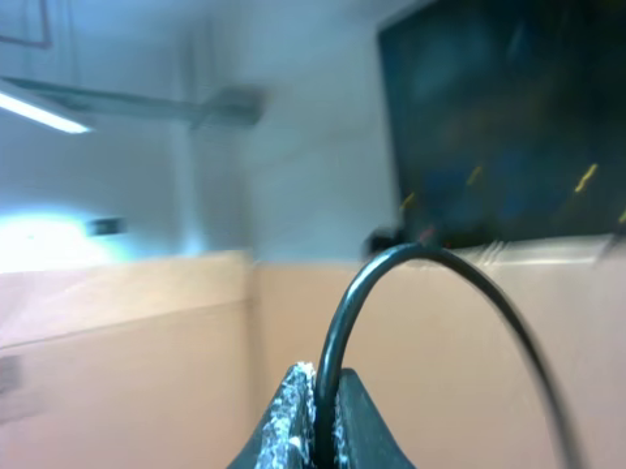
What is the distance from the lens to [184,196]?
12.087 ft

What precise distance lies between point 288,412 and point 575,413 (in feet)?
1.959

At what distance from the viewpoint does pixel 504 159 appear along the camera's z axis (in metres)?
2.230

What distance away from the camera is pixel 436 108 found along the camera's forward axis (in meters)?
2.519

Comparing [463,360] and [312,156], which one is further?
[312,156]

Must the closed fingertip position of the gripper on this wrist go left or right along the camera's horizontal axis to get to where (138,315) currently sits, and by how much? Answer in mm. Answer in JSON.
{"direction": "left", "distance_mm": 420}

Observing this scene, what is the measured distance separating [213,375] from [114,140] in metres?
2.901

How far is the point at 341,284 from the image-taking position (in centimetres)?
83.5

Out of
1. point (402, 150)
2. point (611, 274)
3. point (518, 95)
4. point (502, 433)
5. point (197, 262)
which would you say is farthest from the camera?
point (402, 150)

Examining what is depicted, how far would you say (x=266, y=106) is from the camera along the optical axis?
377.0 centimetres

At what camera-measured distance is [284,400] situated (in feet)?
0.245

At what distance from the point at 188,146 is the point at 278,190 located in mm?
899

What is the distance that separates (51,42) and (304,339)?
3435 millimetres

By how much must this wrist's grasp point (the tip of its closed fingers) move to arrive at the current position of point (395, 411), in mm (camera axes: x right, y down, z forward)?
(143, 278, 646)

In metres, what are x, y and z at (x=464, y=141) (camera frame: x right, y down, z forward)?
(0.876, -0.536, 2.390)

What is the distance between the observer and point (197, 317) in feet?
3.632

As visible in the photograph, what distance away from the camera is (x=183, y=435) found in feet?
3.415

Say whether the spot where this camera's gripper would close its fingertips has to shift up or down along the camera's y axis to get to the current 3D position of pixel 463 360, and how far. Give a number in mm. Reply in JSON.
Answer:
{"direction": "down", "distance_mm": 158}

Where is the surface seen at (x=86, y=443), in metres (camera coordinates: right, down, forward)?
(-0.482, 0.448, 0.922)

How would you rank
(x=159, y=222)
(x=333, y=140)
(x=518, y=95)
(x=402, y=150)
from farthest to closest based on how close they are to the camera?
1. (x=159, y=222)
2. (x=333, y=140)
3. (x=402, y=150)
4. (x=518, y=95)

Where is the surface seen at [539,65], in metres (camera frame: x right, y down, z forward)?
(1.153, -0.860, 2.083)

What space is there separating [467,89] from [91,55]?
286.7 cm

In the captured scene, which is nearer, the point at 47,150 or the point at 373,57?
the point at 373,57

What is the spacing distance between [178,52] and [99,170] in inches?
50.69

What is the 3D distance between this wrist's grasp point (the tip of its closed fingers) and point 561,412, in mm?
573

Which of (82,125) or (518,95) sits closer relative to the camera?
(518,95)

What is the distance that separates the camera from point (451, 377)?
2.145 ft
